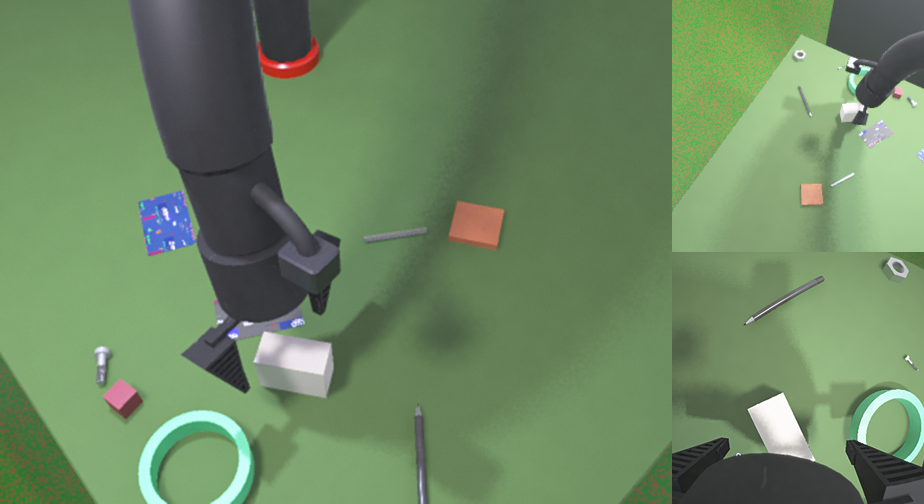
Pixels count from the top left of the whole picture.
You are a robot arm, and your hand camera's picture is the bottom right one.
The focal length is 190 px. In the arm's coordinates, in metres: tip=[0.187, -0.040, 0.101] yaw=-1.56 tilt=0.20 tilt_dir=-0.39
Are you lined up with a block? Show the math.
Block: at (780, 428)
Going straight down, the gripper lands at: (786, 445)
Error right in the picture ≈ -0.005 m
Error up in the picture ≈ 0.014 m
Picture right, in the arm's axes = (cos(yaw), sin(yaw)) = (cos(-1.56), sin(-1.56)) = (0.011, -1.000)
Picture up, in the arm's axes = (-sin(yaw), cos(yaw)) = (1.000, 0.011)
Move = error right × picture right + error up × picture up = -0.005 × (0.011, -1.000) + 0.014 × (1.000, 0.011) = (0.014, 0.005) m
Target = tip + move = (0.187, -0.040) + (0.014, 0.005) = (0.201, -0.035) m
Length of the move = √(0.014² + 0.005²) = 0.015 m
Lined up (within 0.02 m)? 0.015 < 0.02, so yes
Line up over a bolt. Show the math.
Bolt: at (909, 360)
Going straight down, the gripper lands at: (786, 445)
Error right in the picture ≈ 0.153 m
Error up in the picture ≈ 0.080 m
Picture right, in the arm's axes = (cos(yaw), sin(yaw)) = (cos(-1.56), sin(-1.56)) = (0.011, -1.000)
Picture up, in the arm's axes = (-sin(yaw), cos(yaw)) = (1.000, 0.011)
Move = error right × picture right + error up × picture up = 0.153 × (0.011, -1.000) + 0.080 × (1.000, 0.011) = (0.082, -0.152) m
Target = tip + move = (0.187, -0.040) + (0.082, -0.152) = (0.269, -0.192) m
Length of the move = √(0.082² + (-0.152)²) = 0.173 m
Lined up already (within 0.02 m)? 0.173 ≥ 0.02, so no
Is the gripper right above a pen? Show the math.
Pen: at (785, 299)
Going straight down, the gripper lands at: (786, 445)
Error right in the picture ≈ -0.001 m
Error up in the picture ≈ 0.145 m
Picture right, in the arm's axes = (cos(yaw), sin(yaw)) = (cos(-1.56), sin(-1.56)) = (0.011, -1.000)
Picture up, in the arm's axes = (-sin(yaw), cos(yaw)) = (1.000, 0.011)
Move = error right × picture right + error up × picture up = -0.001 × (0.011, -1.000) + 0.145 × (1.000, 0.011) = (0.145, 0.003) m
Target = tip + move = (0.187, -0.040) + (0.145, 0.003) = (0.332, -0.037) m
Length of the move = √(0.145² + 0.003²) = 0.145 m
Lined up (within 0.02 m)? 0.145 ≥ 0.02, so no
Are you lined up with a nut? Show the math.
Nut: at (892, 273)
Going straight down, the gripper lands at: (786, 445)
Error right in the picture ≈ 0.139 m
Error up in the picture ≈ 0.200 m
Picture right, in the arm's axes = (cos(yaw), sin(yaw)) = (cos(-1.56), sin(-1.56)) = (0.011, -1.000)
Picture up, in the arm's axes = (-sin(yaw), cos(yaw)) = (1.000, 0.011)
Move = error right × picture right + error up × picture up = 0.139 × (0.011, -1.000) + 0.200 × (1.000, 0.011) = (0.202, -0.137) m
Target = tip + move = (0.187, -0.040) + (0.202, -0.137) = (0.389, -0.177) m
Length of the move = √(0.202² + (-0.137)²) = 0.244 m
Lined up (within 0.02 m)? 0.244 ≥ 0.02, so no
